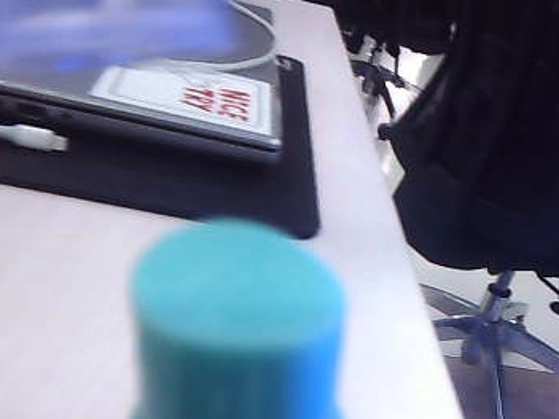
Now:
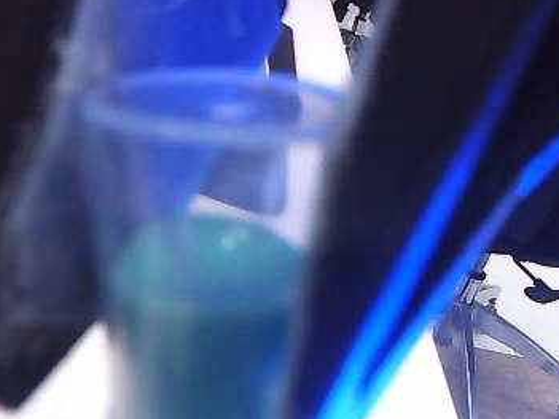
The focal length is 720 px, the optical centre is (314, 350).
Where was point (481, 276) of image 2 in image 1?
[506, 293]
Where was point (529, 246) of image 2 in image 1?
[553, 260]
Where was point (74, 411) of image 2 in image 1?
out of view
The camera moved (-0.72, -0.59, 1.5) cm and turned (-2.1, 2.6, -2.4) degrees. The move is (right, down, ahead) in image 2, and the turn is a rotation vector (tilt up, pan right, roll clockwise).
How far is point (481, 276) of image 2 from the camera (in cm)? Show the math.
Match in image 1: (506, 293)
Lens distortion: small
Without the rotation = (506, 293) rotated by (2.1, -2.6, 2.4) degrees = (475, 275)
Disparity in x = 475 − 481 = -6 px, too small to triangulate
Depth ≈ 140.6 cm
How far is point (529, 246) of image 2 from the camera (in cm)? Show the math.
Match in image 1: (553, 260)
Lens distortion: small
Without the rotation = (553, 260) rotated by (2.1, -2.6, 2.4) degrees = (522, 244)
Disparity in x = 522 − 529 = -7 px, too small to triangulate
Depth ≈ 110.4 cm
